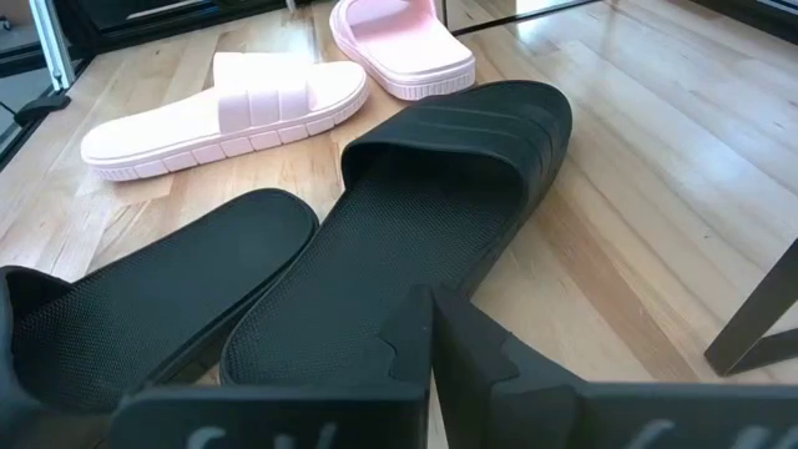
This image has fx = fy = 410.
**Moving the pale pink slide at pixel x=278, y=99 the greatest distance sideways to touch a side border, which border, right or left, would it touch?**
right

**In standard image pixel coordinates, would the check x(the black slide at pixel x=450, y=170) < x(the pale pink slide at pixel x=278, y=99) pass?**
no

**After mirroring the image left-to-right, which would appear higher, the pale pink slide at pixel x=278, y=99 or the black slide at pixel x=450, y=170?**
the pale pink slide

